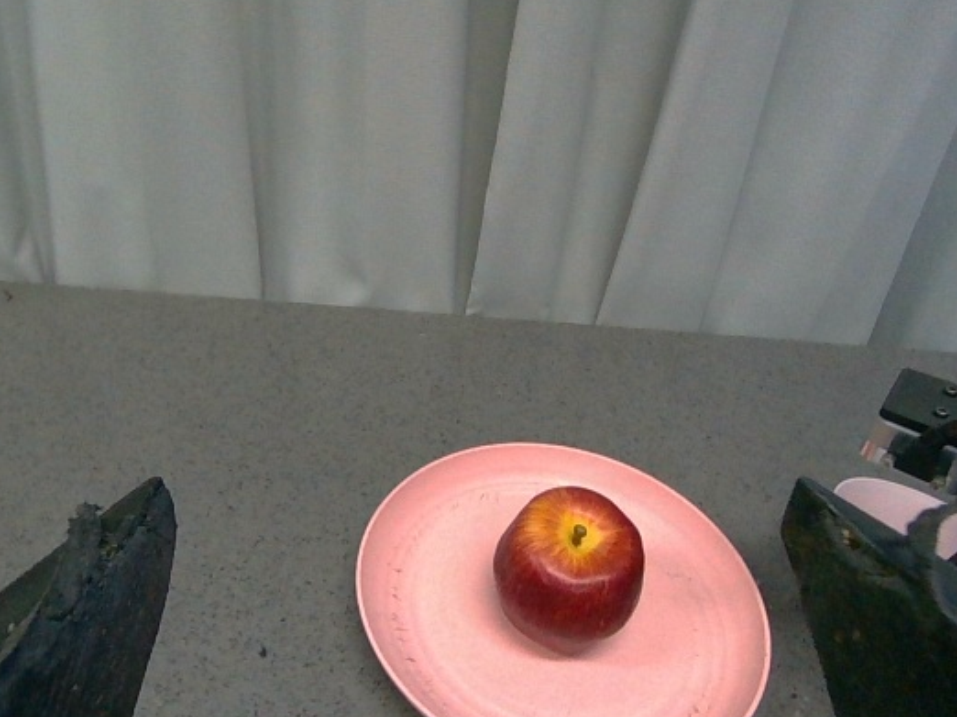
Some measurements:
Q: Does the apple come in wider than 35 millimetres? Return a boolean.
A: True
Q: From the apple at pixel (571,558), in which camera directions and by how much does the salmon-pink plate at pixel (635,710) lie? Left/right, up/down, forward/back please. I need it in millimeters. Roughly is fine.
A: Right 34 millimetres, down 79 millimetres and forward 2 millimetres.
